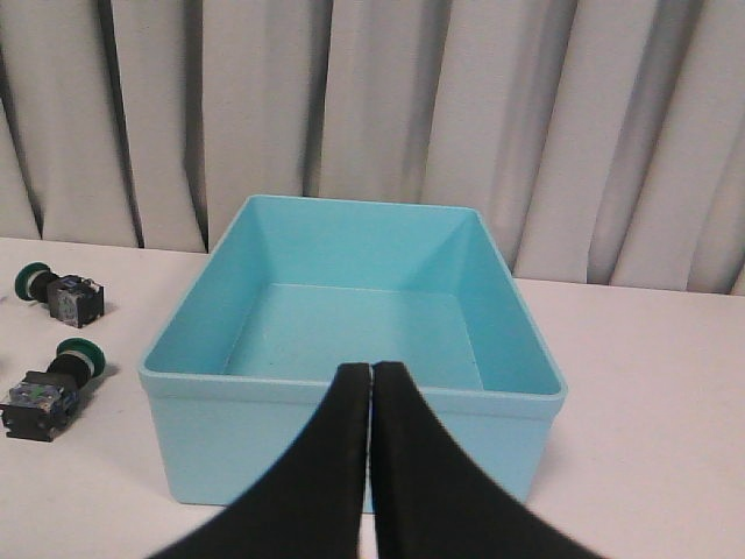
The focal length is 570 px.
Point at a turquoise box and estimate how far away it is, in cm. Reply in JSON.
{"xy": [350, 351], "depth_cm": 51.2}
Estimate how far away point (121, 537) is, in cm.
32.9
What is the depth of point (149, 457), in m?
0.39
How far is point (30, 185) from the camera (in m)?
0.67
